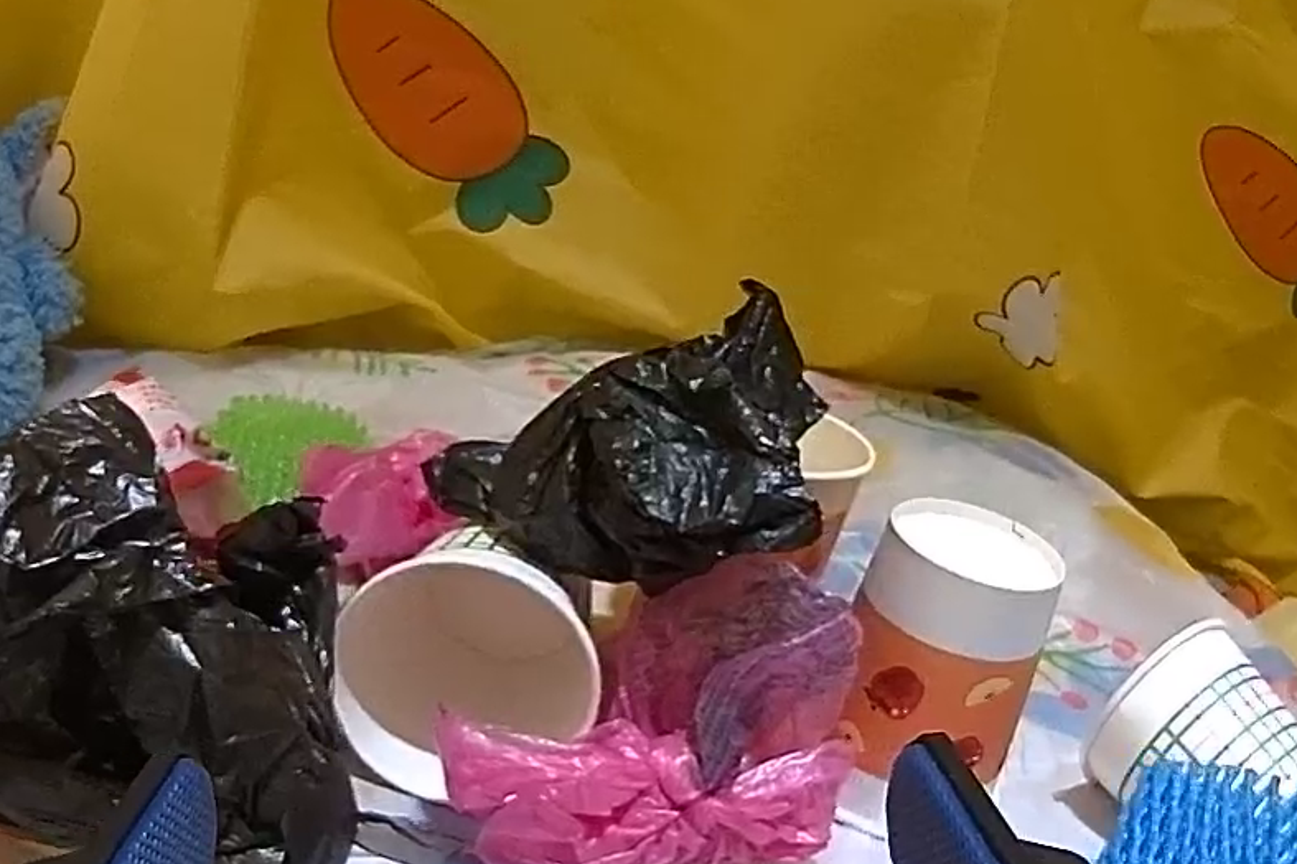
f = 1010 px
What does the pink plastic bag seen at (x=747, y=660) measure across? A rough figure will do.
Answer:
Approximately 6 centimetres.
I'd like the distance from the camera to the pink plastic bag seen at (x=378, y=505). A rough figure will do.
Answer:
Approximately 29 centimetres.
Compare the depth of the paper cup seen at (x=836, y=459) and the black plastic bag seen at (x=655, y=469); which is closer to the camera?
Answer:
The black plastic bag.
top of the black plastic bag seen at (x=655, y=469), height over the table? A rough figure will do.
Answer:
Approximately 11 centimetres.
